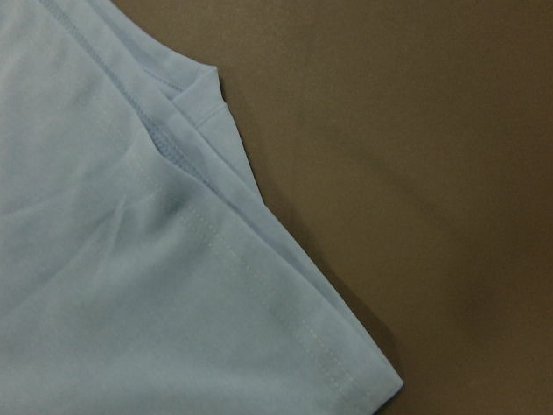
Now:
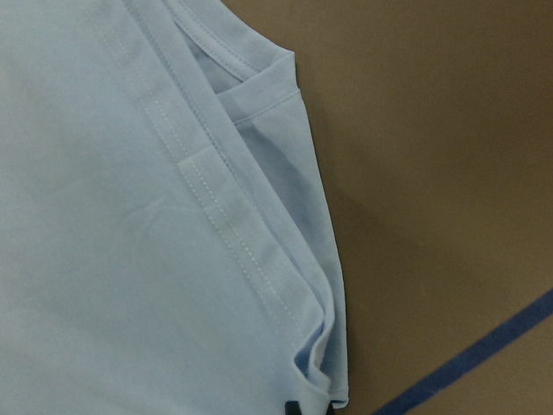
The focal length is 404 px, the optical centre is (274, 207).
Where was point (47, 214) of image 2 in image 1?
[38, 355]
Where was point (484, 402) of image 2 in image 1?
out of view
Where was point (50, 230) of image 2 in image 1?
[40, 375]
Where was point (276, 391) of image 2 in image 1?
out of view
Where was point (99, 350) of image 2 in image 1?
out of view
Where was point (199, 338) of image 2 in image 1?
out of view
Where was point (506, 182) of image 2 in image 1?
out of view
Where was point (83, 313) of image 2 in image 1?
out of view
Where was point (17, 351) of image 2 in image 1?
out of view
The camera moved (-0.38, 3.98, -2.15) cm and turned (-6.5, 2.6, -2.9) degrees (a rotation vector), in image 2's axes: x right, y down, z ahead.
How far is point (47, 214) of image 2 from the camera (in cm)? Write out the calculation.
In image 1: (38, 355)
Lens distortion: small
With the camera's turn undone = (38, 355) rotated by (6.5, -2.6, 2.9) degrees = (15, 296)
Disparity in y = 296 - 214 = 82 px
Pixels from centre = 296 - 207 = 89 px
Depth = (focal length × move down - pixels from centre × move ahead) / disparity = (404 × 3.98 - 89 × (-2.15)) / 82 = (1607.92 - (-191.35)) / 82 = 1799.27 / 82 = 21.9 cm
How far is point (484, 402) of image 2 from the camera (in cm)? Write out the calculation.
In image 1: out of view, so can't triangulate
Depth ≈ 19.3 cm
